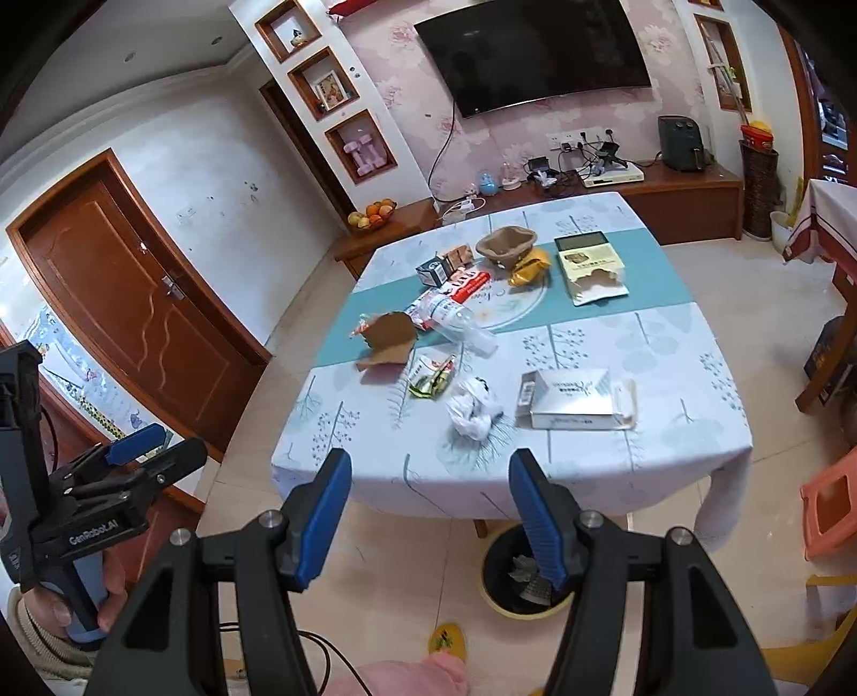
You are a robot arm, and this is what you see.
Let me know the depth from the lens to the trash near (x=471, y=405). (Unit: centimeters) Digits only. 34.4
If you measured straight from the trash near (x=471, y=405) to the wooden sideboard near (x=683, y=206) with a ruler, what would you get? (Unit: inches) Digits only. 65.0
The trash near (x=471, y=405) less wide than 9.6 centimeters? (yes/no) yes
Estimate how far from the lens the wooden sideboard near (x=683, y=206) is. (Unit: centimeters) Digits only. 110.2
